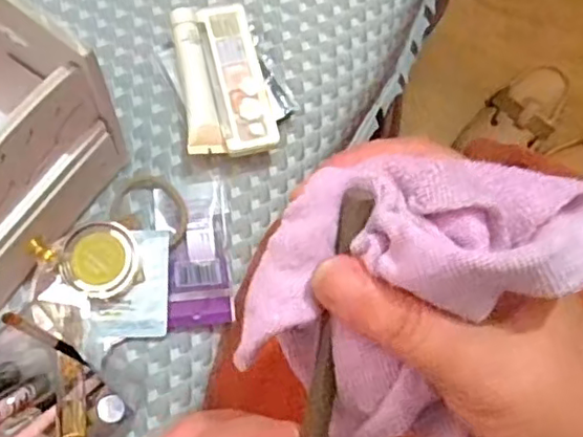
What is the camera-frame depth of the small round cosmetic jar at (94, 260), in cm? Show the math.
Edge pixels: (59, 265), (139, 264)
Actual size across the line of sight ≈ 5.1 cm
Size in the image = √((139 − 59)² + (265 − 264)²) = 80 px
Focal length ≈ 640 px
Distance = focal length × actual size ÷ size in the image = 640 × 5.1 ÷ 80 = 40.8 cm
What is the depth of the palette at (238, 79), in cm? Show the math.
Edge pixels: (224, 4), (255, 153)
Actual size across the line of sight ≈ 10.5 cm
Size in the image = √((255 − 224)² + (153 − 4)²) = 152 px
Distance = focal length × actual size ÷ size in the image = 640 × 10.5 ÷ 152 = 44.2 cm
